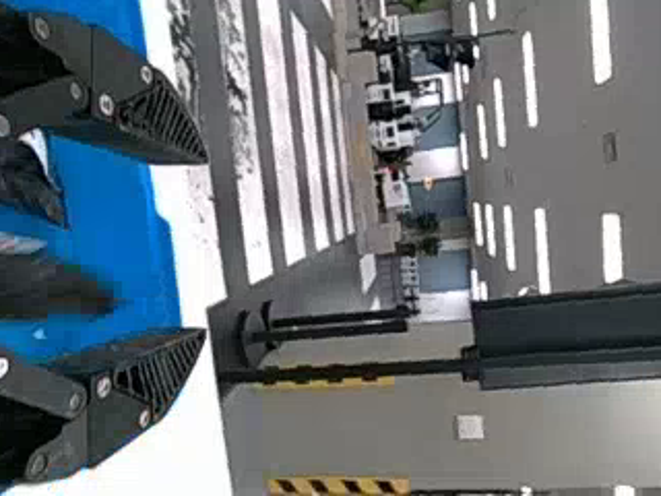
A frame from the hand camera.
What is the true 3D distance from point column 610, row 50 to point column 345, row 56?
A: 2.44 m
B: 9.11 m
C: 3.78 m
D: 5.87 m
C
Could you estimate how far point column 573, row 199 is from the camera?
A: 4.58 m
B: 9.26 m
A
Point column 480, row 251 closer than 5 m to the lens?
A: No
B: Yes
A
